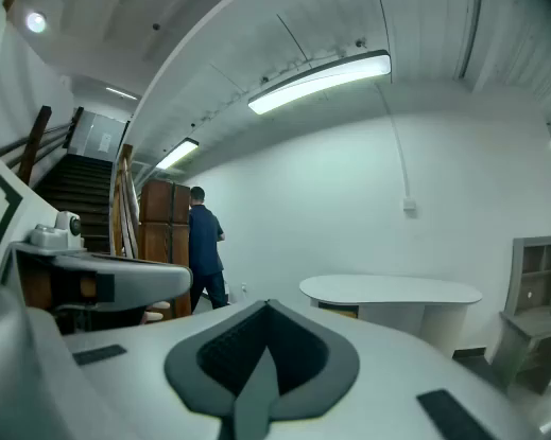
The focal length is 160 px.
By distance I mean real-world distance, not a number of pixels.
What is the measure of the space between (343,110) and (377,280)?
63.93 inches

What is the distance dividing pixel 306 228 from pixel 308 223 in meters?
0.06

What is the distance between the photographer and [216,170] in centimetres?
257.6

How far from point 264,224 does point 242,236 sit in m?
0.41

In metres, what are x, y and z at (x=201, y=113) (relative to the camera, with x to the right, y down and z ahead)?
(-0.969, -1.412, 1.791)

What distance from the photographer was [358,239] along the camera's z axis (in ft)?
4.23

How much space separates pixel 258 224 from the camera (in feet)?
6.36

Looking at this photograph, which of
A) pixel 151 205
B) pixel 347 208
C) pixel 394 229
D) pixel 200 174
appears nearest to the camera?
pixel 151 205

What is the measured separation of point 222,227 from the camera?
7.667ft

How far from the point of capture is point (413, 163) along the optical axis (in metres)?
1.06

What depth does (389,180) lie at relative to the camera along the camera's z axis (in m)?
1.17

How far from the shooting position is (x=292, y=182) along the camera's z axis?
1.71 m

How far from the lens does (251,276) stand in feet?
6.37

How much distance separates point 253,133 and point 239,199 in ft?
3.24

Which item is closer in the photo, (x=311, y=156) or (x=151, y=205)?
(x=151, y=205)

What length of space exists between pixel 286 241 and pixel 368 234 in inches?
32.22

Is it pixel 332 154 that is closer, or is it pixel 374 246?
pixel 374 246

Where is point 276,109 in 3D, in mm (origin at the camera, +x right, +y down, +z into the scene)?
(20, -1381, 1790)

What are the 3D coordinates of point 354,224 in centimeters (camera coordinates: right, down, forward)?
(68.4, 3.4, 132.2)

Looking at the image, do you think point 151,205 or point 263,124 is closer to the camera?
point 151,205

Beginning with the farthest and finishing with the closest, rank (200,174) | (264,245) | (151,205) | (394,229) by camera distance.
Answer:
(200,174) → (264,245) → (394,229) → (151,205)

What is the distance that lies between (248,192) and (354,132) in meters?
1.40

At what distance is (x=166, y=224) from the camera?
50.4cm
